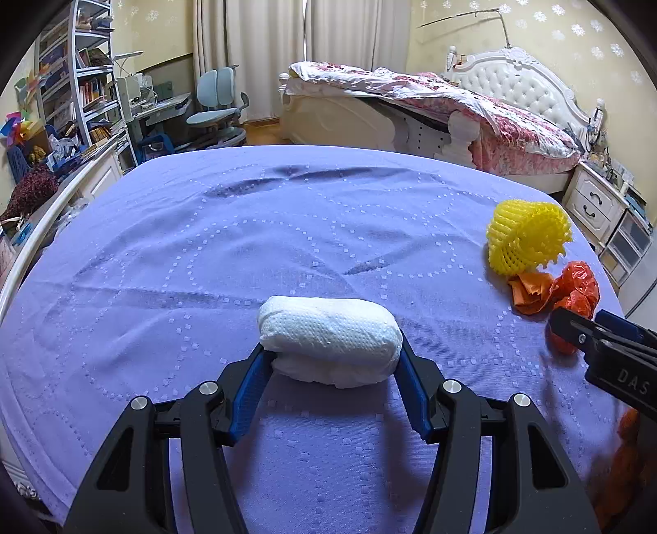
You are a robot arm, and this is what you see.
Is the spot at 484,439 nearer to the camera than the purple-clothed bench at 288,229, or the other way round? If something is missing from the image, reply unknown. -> the spot at 484,439
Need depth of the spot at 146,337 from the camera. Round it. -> 0.13 meters
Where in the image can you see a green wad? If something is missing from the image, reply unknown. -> unknown
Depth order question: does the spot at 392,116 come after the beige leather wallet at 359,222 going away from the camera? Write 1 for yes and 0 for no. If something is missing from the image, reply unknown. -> unknown
